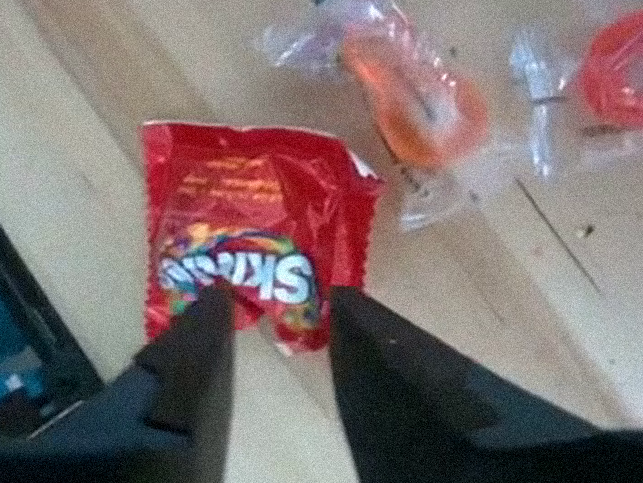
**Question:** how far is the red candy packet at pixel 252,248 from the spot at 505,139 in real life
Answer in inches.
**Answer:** 2.7 inches

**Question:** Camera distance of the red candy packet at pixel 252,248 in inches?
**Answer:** 6.3 inches

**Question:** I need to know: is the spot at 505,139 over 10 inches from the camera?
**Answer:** nope

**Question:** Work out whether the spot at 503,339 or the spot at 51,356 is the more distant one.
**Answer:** the spot at 51,356

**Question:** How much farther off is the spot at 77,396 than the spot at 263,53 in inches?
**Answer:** 1.4 inches

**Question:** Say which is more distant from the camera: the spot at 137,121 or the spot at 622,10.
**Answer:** the spot at 137,121

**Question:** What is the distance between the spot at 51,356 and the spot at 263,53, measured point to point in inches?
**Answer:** 5.3 inches

